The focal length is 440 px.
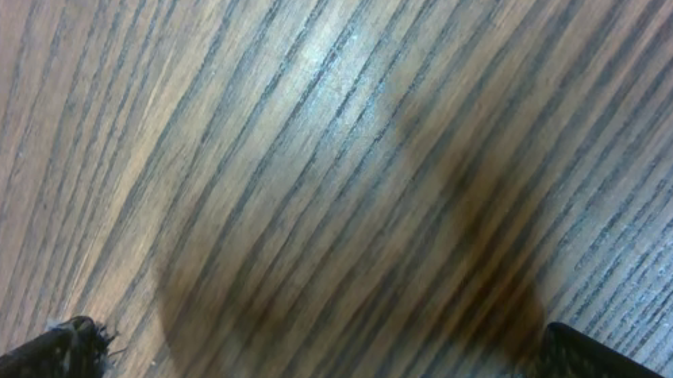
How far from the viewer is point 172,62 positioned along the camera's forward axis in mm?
108

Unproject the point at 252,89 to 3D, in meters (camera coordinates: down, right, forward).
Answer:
(-0.024, -0.020, 0.105)

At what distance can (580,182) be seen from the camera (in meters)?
0.095

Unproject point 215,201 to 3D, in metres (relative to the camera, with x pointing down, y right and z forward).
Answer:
(0.003, -0.031, 0.112)

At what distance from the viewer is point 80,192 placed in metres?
0.119

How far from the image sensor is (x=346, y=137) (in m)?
0.103

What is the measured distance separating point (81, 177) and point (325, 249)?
7.0cm

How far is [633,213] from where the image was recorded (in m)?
0.094

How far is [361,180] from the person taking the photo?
4.08 inches

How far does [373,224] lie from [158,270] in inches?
2.37

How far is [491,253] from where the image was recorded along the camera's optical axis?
101mm

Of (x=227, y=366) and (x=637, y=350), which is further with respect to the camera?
(x=227, y=366)

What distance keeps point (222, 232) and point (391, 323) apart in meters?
0.048

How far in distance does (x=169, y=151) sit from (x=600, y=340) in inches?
4.42

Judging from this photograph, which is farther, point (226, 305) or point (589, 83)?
point (226, 305)

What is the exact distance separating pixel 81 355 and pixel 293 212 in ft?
0.174

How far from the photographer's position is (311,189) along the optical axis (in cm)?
10.6

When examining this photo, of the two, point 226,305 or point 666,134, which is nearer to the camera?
point 666,134

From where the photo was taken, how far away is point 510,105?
0.312 ft

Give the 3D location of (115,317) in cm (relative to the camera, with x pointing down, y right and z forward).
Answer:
(3.7, -6.3, 12.3)
